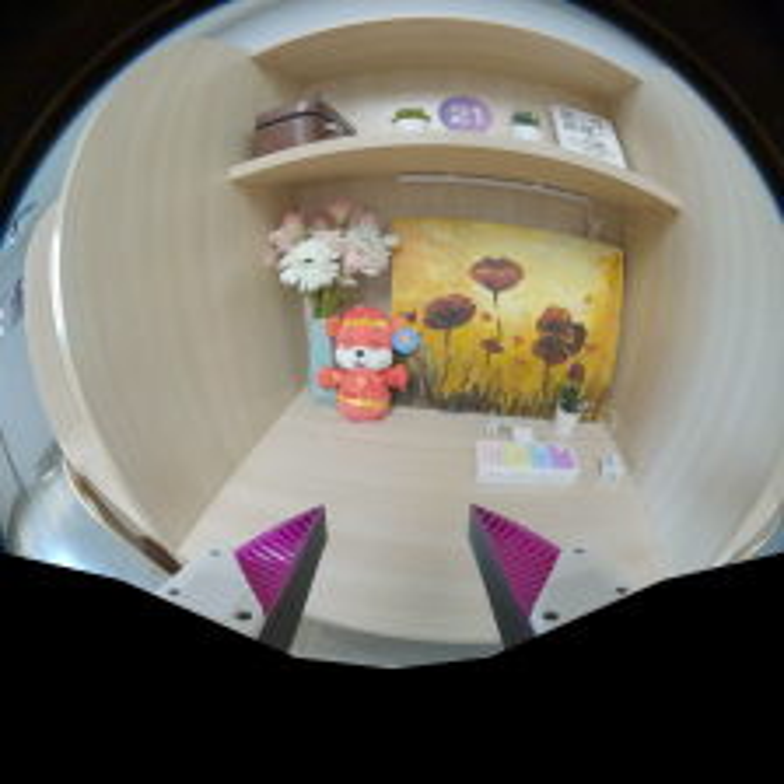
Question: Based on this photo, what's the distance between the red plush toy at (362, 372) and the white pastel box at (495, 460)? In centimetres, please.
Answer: A string stretched from the red plush toy at (362, 372) to the white pastel box at (495, 460) would measure 29.5 centimetres.

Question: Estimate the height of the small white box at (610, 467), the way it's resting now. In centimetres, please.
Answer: The small white box at (610, 467) stands 2.4 centimetres high.

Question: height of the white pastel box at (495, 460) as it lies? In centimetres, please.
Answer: As it sits, the white pastel box at (495, 460) is 3.8 centimetres tall.

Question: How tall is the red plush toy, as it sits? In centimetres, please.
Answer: The red plush toy rises 20.9 centimetres from the table.

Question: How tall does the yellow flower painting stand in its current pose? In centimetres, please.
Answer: As it sits, the yellow flower painting is 38.0 centimetres tall.

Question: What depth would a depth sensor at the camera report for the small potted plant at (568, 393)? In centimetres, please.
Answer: The camera sees the small potted plant at (568, 393) at a depth of 54.6 centimetres.

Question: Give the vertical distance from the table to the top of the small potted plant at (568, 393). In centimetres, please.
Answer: The top of the small potted plant at (568, 393) is 9.9 centimetres above the table.

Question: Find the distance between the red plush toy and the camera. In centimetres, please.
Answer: Looking through the camera, the red plush toy is about 59.1 centimetres away.

